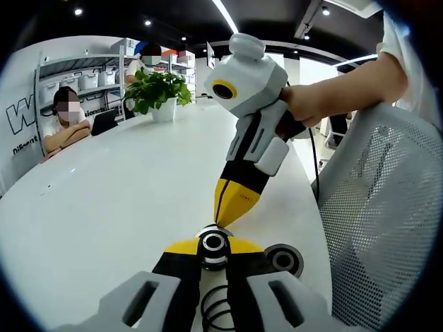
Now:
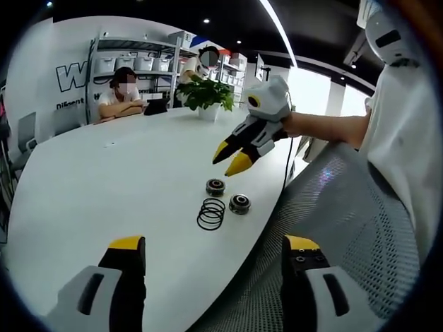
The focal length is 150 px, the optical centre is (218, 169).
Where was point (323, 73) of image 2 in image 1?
[275, 51]
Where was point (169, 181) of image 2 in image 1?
[118, 250]
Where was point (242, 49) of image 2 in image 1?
[188, 46]
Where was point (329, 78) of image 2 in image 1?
[281, 55]
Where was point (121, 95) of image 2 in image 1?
[65, 121]
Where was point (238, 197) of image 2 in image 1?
[276, 256]
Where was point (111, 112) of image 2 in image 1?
[57, 143]
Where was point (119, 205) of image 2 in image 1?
out of view
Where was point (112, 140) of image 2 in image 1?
[48, 183]
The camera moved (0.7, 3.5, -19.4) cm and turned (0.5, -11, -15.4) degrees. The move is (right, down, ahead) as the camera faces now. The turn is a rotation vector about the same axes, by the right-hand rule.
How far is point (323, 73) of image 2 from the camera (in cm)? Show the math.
Same point in image 1: (275, 51)
Lens distortion: too large to triangulate
Depth by eye ~ 353.8 cm
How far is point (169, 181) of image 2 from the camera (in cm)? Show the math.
Same point in image 1: (118, 250)
Lens distortion: too large to triangulate
Depth by eye ~ 33.6 cm
